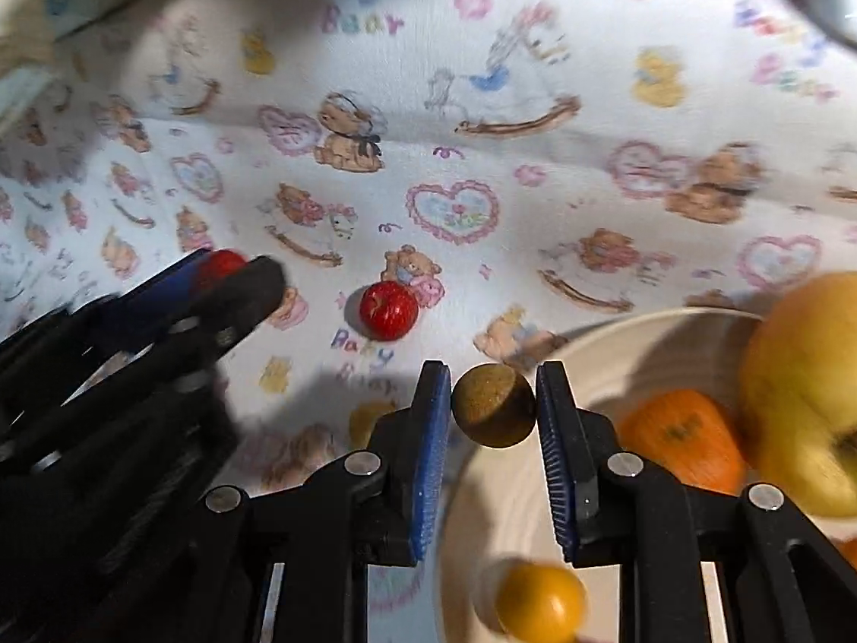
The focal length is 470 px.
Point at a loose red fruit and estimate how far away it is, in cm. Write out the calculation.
Location: (388, 310)
Opposite edges: (376, 283), (403, 337)
Apparent span = sqrt((403 - 376)^2 + (337 - 283)^2) = 60 px
True span: about 2.5 cm
Depth = focal length * true span / apparent span = 470 * 2.5 / 60 = 19.6 cm
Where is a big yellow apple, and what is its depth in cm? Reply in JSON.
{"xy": [854, 388], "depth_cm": 9.6}
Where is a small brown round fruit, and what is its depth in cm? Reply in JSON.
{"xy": [494, 405], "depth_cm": 11.3}
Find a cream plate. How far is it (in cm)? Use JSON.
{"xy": [645, 331], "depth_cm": 17.7}
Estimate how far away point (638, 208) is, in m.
0.16
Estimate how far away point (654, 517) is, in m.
0.06
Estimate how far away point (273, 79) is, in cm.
14.4
